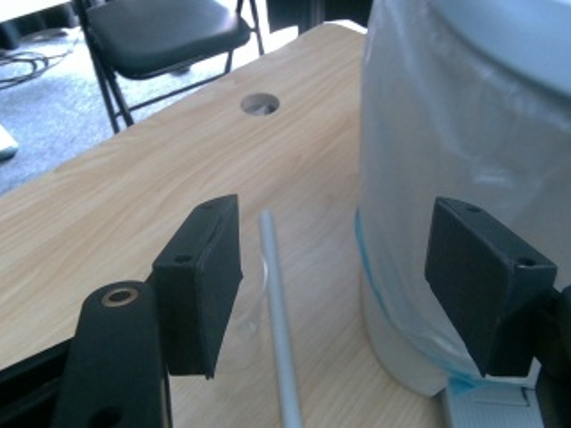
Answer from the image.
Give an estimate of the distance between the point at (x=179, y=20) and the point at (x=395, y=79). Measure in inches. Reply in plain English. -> About 39.9 in apart.
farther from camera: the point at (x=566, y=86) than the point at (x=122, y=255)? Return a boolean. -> false
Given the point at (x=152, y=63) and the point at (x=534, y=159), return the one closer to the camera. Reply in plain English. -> The point at (x=534, y=159) is in front.
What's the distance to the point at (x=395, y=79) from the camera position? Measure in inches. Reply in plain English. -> Approximately 5.3 in.
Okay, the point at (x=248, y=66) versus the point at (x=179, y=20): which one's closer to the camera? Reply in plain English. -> The point at (x=248, y=66), it seems.
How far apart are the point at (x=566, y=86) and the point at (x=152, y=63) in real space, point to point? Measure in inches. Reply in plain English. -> Somewhere around 37.6 in.
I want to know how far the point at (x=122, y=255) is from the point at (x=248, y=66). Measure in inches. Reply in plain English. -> Looks like 12.9 in.
